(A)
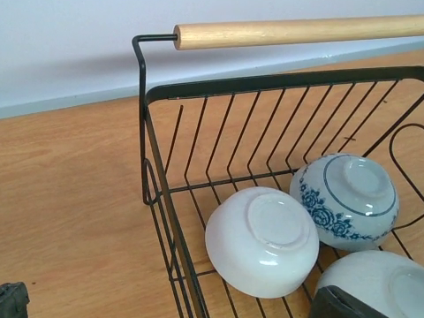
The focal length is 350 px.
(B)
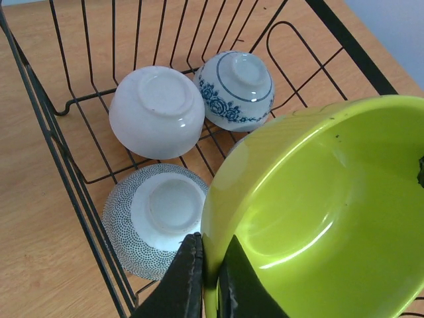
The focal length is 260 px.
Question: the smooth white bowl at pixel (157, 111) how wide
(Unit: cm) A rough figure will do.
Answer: 10 centimetres

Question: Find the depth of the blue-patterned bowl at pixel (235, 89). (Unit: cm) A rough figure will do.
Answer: 31 centimetres

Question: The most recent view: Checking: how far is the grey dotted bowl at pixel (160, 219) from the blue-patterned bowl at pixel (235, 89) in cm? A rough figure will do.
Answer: 18 centimetres

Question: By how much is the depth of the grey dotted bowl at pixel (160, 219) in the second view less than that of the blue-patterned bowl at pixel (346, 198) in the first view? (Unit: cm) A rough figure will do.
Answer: 13 centimetres

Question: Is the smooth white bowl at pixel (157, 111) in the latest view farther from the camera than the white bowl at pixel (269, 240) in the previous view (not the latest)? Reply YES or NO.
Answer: NO

